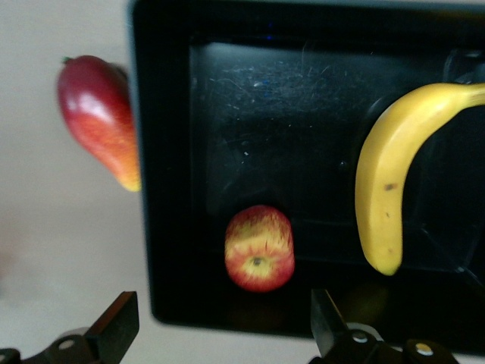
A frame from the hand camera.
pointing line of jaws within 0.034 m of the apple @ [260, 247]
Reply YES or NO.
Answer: YES.
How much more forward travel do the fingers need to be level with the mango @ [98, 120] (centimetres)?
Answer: 7.6
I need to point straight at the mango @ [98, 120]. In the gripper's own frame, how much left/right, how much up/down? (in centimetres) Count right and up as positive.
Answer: -10.6, 10.7
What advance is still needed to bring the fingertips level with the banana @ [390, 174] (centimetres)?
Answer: 8.9
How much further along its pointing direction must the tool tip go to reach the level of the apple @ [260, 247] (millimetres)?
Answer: 87
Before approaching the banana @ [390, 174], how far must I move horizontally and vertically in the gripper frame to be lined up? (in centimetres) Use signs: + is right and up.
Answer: 13.4, 6.4
